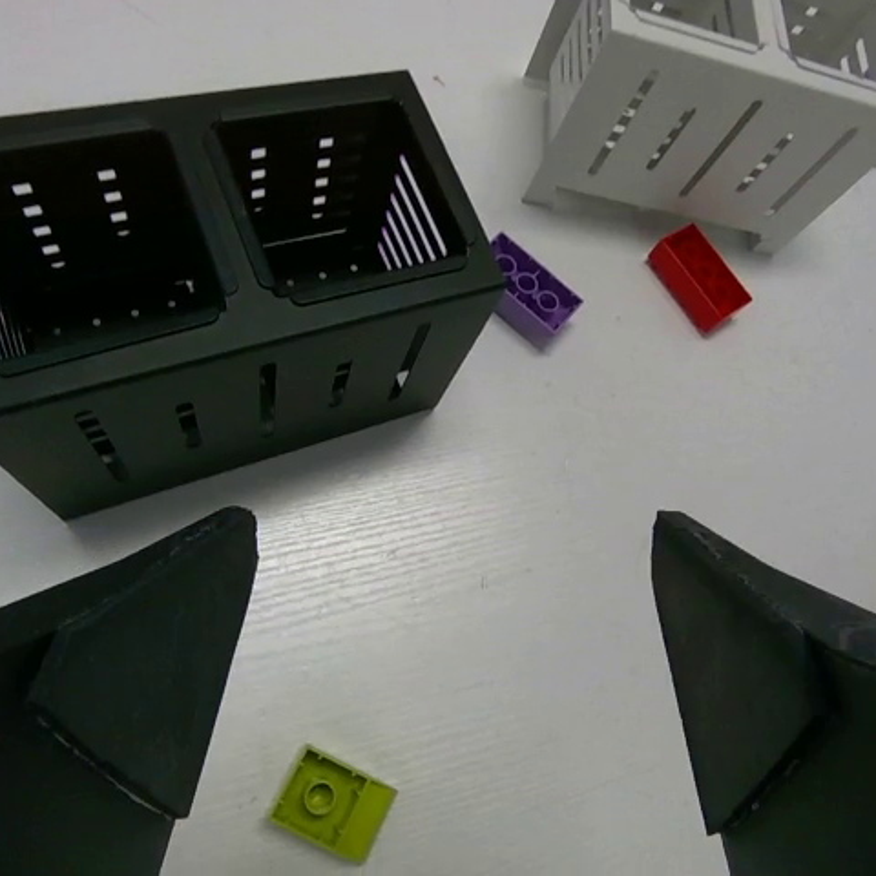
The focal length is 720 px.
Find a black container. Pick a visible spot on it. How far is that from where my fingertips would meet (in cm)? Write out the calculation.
Where the fingertips would meet: at (449, 525), depth ≈ 14.9 cm
Black container: at (179, 291), depth ≈ 34.8 cm
Forward = object depth − fingertip depth = 34.8 − 14.9 = 19.9 cm
Right of the fingertips ≈ -13.9 cm
Down from the fingertips ≈ -9.2 cm
Straight-line distance = √(forward² + right² + down²) = √(19.9² + (-13.9)² + (-9.2)²) = 26.0 cm
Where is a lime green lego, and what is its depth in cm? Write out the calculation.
Position in the image: (333, 803)
Edges: (288, 783), (378, 828)
Size in pixels = √((378 − 288)² + (828 − 783)²) = 101 px
Real size ≈ 4.3 cm
Distance from the camera = focal length × real size / size in pixels = 720 × 4.3 / 101 = 30.7 cm
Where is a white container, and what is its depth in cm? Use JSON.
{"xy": [734, 114], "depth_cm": 38.9}
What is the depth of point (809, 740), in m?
0.077
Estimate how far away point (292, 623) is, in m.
0.338
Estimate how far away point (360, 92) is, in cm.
28.7
